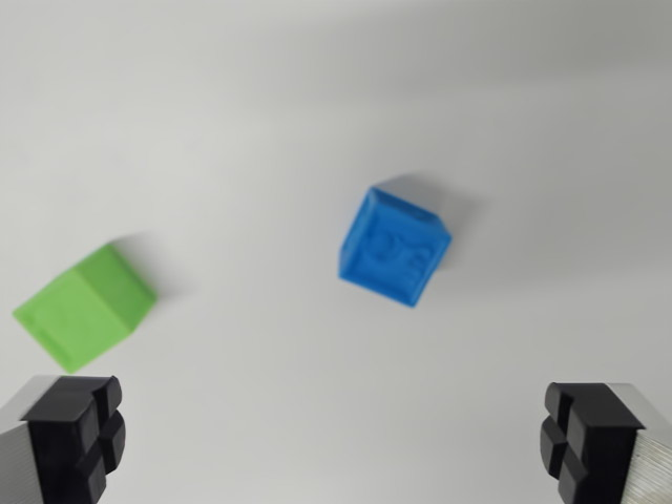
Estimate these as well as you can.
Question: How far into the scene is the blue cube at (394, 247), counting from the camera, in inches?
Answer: 12.9 inches

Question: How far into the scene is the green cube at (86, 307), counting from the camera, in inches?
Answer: 13.4 inches

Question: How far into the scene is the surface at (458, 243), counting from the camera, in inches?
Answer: 14.9 inches

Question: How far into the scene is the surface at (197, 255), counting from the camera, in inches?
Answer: 15.0 inches

